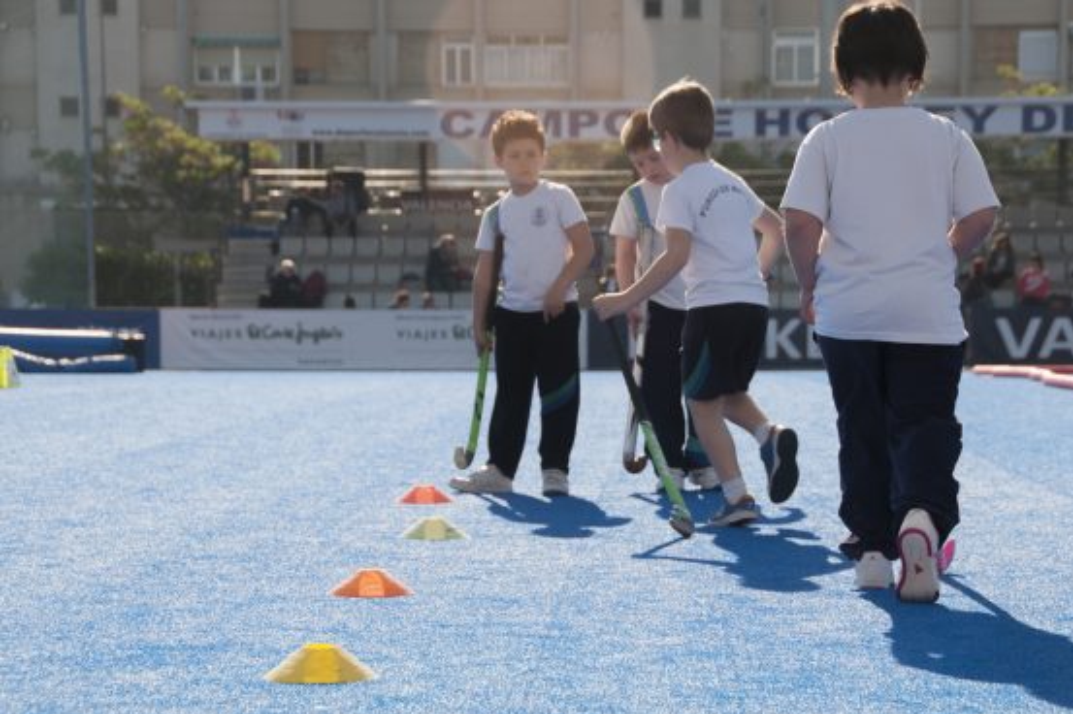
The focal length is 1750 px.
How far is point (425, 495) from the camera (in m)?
7.773
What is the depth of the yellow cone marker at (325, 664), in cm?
393.2
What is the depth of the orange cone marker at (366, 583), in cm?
512.9
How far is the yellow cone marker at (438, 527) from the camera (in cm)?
650.0
